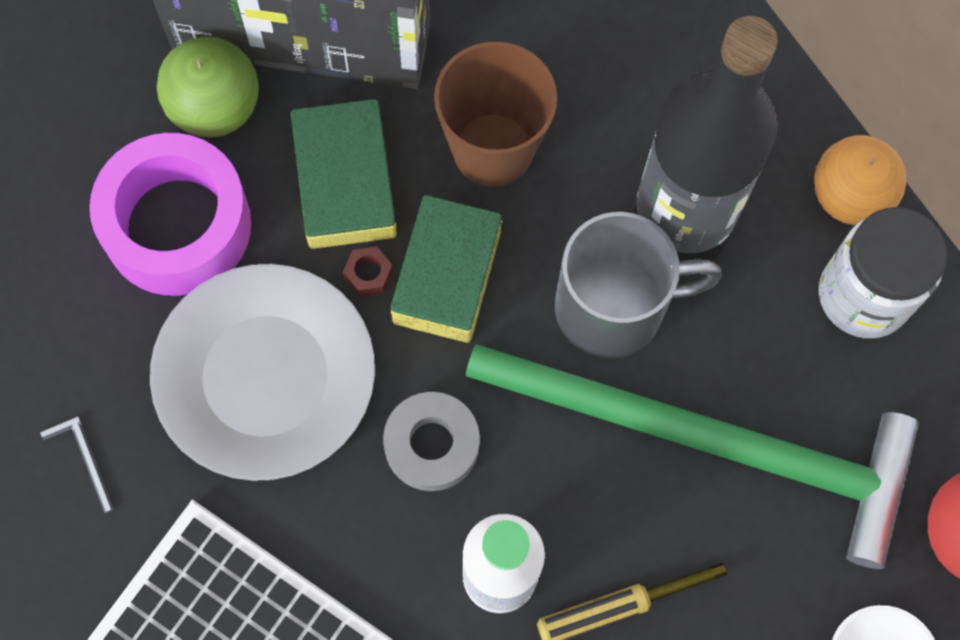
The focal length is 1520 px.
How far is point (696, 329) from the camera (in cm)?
114.7
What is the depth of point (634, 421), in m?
1.104
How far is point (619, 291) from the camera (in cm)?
115.1
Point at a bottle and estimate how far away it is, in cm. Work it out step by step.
Pixel: (711, 145)
Edges: (662, 111), (765, 160)
Size in the image = sqrt((765 - 662)**2 + (160 - 111)**2) = 114 px
Actual size ~ 7.4 cm
Distance from the camera = focal length * actual size / size in the image = 1520 * 7.4 / 114 = 98.7 cm
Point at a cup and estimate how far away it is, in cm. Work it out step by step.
Pixel: (495, 110)
Edges: (460, 168), (520, 47)
Size in the image = sqrt((520 - 460)**2 + (168 - 47)**2) = 135 px
Actual size ~ 10.1 cm
Distance from the camera = focal length * actual size / size in the image = 1520 * 10.1 / 135 = 113.7 cm
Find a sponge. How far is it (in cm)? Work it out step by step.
Pixel: (446, 268)
Edges: (428, 332), (463, 204)
Size in the image = sqrt((463 - 428)**2 + (332 - 204)**2) = 133 px
Actual size ~ 9.9 cm
Distance from the camera = focal length * actual size / size in the image = 1520 * 9.9 / 133 = 113.1 cm
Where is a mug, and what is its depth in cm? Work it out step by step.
Pixel: (621, 284)
Edges: (578, 228), (660, 322)
Size in the image = sqrt((660 - 578)**2 + (322 - 228)**2) = 125 px
Actual size ~ 8.8 cm
Distance from the camera = focal length * actual size / size in the image = 1520 * 8.8 / 125 = 107.0 cm
